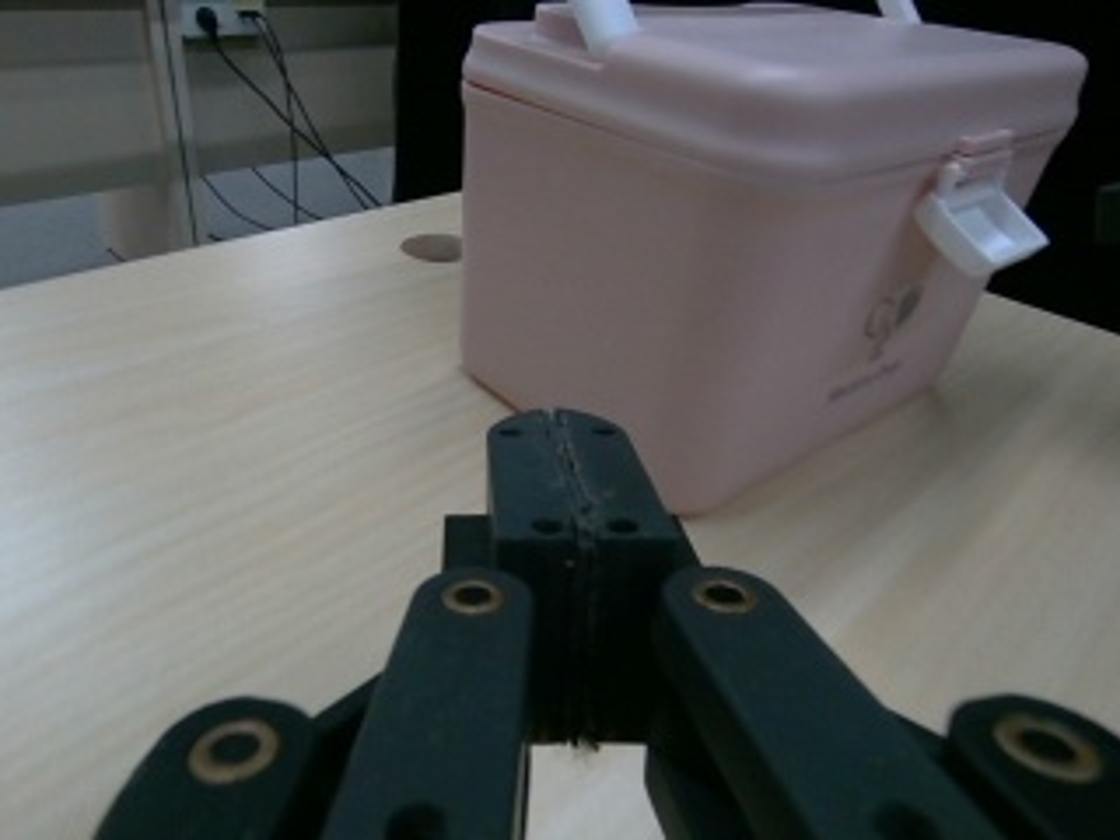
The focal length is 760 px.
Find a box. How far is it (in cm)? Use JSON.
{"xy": [750, 183], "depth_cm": 21.8}
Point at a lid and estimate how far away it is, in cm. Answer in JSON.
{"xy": [785, 92], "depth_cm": 20.9}
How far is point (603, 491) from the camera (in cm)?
8.9
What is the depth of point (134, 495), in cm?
27.0
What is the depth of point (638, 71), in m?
0.236
